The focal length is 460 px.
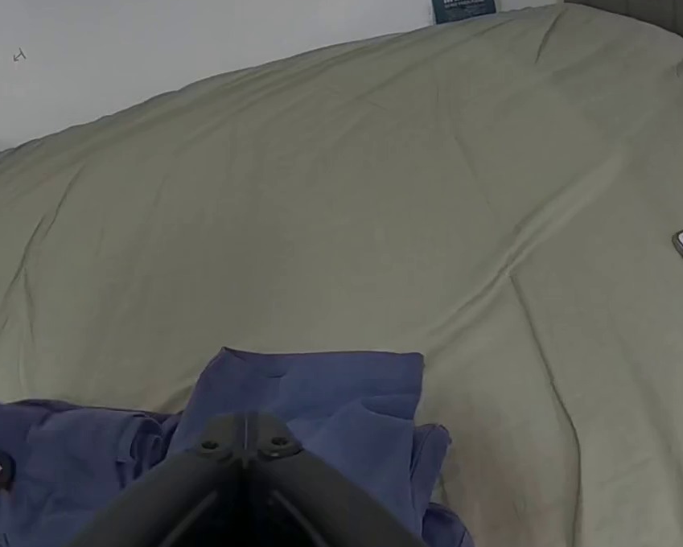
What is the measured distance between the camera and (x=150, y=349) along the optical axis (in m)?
0.40

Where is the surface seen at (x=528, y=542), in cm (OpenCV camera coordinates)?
(11.6, 15.8, 23.1)

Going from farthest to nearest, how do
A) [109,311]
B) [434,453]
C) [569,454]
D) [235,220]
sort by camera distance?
[235,220]
[109,311]
[569,454]
[434,453]

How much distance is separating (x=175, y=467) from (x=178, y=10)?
125.1 cm

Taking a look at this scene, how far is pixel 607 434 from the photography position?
0.867 ft

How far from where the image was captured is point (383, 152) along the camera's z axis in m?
0.57

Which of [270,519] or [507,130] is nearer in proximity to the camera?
[270,519]

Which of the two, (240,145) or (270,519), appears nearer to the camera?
(270,519)

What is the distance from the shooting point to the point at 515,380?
0.31 m

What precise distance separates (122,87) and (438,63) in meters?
0.91

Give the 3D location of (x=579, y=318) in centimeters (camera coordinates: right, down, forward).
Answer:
(18.9, 3.9, 33.5)

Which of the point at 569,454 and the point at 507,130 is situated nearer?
the point at 569,454

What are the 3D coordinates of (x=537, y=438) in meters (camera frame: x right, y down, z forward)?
(0.132, 0.108, 0.278)

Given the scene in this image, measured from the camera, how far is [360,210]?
0.49m

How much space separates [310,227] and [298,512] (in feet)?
1.39

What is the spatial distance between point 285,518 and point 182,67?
1.29 meters

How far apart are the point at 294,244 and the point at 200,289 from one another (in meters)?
0.11

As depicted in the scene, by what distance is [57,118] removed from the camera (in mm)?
1171

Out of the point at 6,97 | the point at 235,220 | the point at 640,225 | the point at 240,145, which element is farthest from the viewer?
the point at 6,97

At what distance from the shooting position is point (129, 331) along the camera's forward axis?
0.42m

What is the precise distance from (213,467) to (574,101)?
0.64 metres

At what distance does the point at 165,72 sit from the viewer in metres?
1.13

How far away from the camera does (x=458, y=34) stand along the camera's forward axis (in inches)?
34.91
